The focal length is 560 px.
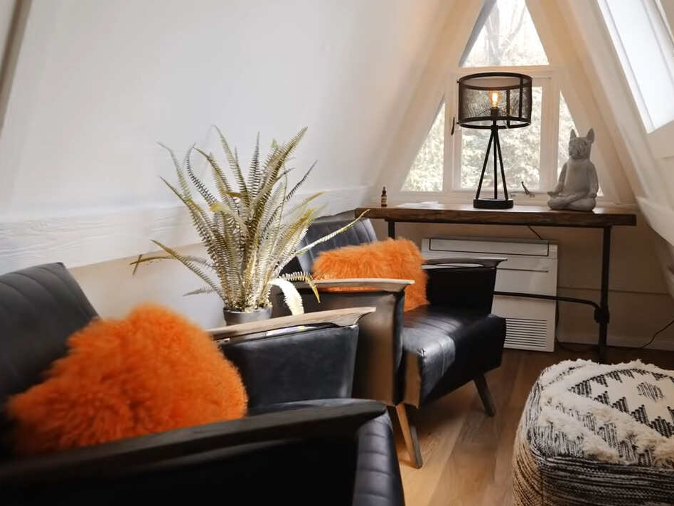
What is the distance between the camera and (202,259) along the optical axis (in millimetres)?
2442

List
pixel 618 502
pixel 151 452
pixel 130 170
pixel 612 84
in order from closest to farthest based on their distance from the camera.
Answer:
pixel 151 452, pixel 618 502, pixel 130 170, pixel 612 84

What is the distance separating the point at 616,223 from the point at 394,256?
3.70ft

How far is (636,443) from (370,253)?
130cm

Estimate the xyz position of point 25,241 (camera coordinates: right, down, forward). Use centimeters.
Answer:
(-74, -3, 152)

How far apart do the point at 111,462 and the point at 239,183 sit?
4.06 feet

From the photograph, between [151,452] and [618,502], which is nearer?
[151,452]

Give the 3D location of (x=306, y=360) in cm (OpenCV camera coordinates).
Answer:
(-7, 28, 153)

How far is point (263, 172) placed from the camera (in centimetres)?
196

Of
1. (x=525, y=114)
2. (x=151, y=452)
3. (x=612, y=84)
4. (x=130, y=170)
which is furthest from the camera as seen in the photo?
(x=525, y=114)

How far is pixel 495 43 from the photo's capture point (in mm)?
3324

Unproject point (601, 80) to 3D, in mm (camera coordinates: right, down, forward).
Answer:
(1364, -889, 2660)

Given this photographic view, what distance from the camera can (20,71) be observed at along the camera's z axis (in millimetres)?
1263

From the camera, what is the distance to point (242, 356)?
1.48 meters

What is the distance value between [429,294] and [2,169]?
1.59 metres

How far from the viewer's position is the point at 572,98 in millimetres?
3117

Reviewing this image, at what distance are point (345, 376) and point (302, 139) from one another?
4.47 ft

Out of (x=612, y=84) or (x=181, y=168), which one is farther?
(x=612, y=84)

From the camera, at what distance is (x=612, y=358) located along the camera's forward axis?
9.67 ft

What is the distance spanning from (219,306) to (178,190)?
741mm

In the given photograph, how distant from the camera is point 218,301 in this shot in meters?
2.62

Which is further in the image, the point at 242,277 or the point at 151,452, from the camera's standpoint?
the point at 242,277

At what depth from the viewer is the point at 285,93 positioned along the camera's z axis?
229 cm
